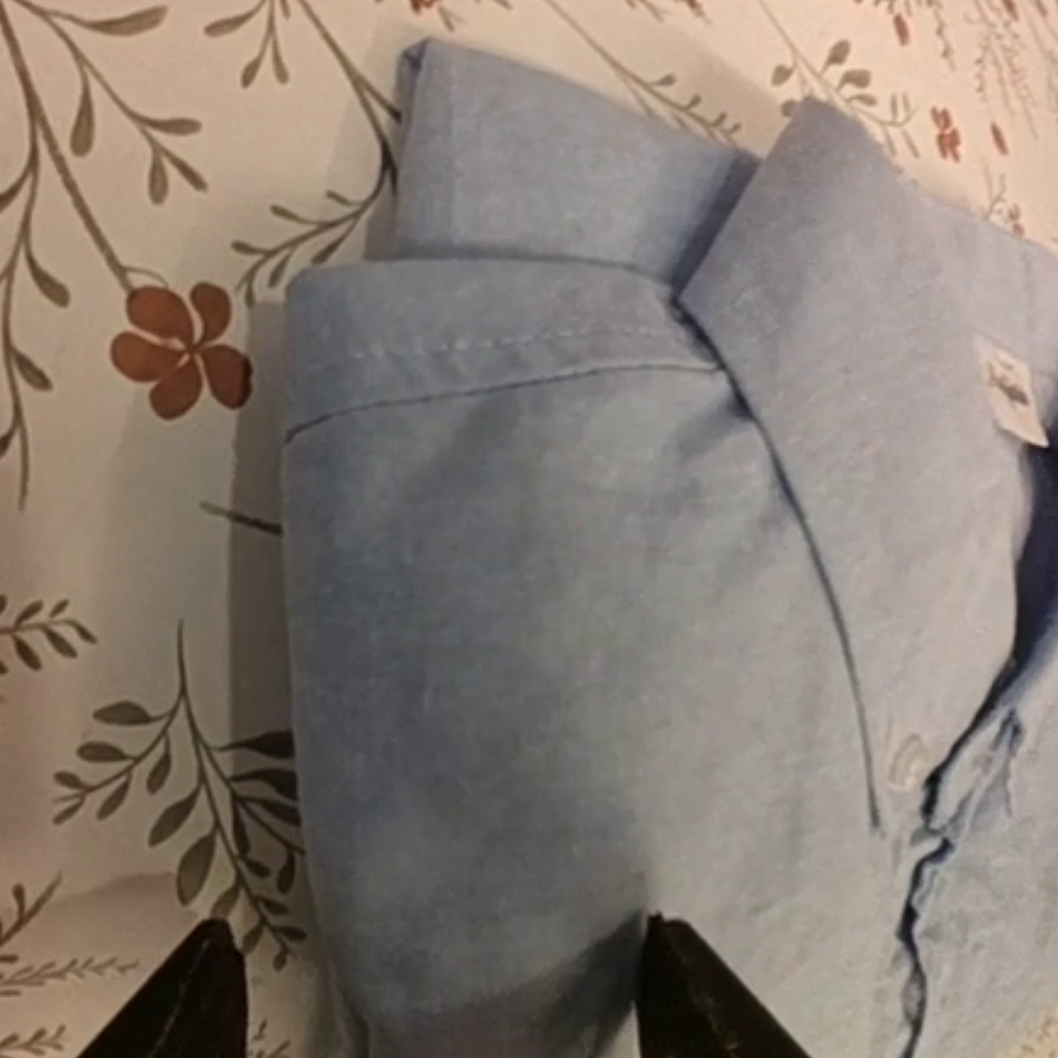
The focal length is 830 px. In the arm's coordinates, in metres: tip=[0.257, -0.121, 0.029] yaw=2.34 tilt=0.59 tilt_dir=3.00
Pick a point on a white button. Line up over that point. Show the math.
White button: pixel (910, 762)
Spot straight below the gripper: (442, 957)
Error right in the picture: about 0.094 m
Error up in the picture: about 0.006 m
Picture right, in the arm's axes = (cos(yaw), sin(yaw)) = (cos(2.34), sin(2.34)) = (-0.696, 0.718)
Picture up, in the arm's axes = (-sin(yaw), cos(yaw)) = (-0.718, -0.696)
Move = error right * picture right + error up * picture up = 0.094 * (-0.696, 0.718) + 0.006 * (-0.718, -0.696) = (-0.070, 0.063) m
Target = tip + move = (0.257, -0.121) + (-0.070, 0.063) = (0.187, -0.058) m
Distance to move = sqrt((-0.070)^2 + 0.063^2) = 0.094 m
Lined up before moving (within 0.02 m)? 0.094 >= 0.02, so no
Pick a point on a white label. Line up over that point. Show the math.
White label: pixel (1013, 397)
Spot straight below the gripper: (442, 957)
Error right in the picture: about 0.140 m
Error up in the picture: about 0.076 m
Picture right, in the arm's axes = (cos(yaw), sin(yaw)) = (cos(2.34), sin(2.34)) = (-0.696, 0.718)
Picture up, in the arm's axes = (-sin(yaw), cos(yaw)) = (-0.718, -0.696)
Move = error right * picture right + error up * picture up = 0.140 * (-0.696, 0.718) + 0.076 * (-0.718, -0.696) = (-0.152, 0.048) m
Target = tip + move = (0.257, -0.121) + (-0.152, 0.048) = (0.105, -0.073) m
Distance to move = sqrt((-0.152)^2 + 0.048^2) = 0.159 m
Lined up before moving (within 0.02 m)? 0.159 >= 0.02, so no
